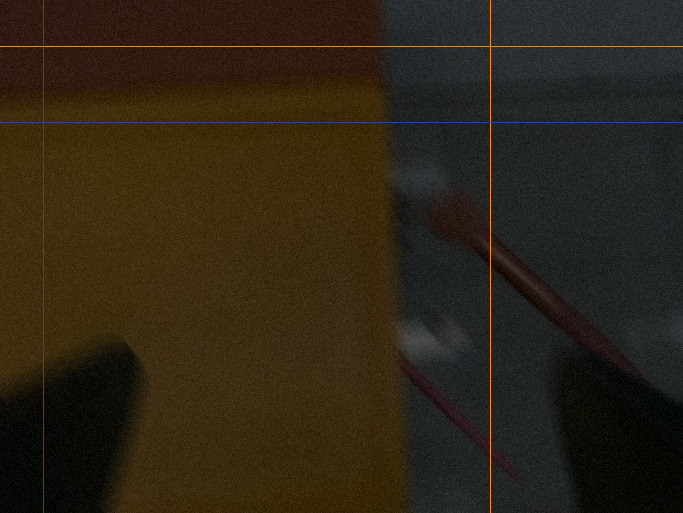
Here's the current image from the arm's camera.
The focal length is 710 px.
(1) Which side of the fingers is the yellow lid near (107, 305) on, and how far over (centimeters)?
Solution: Around 8.6 centimeters to the left.
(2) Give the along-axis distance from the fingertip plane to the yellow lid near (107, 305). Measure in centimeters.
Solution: 6.6 centimeters along the approach axis.
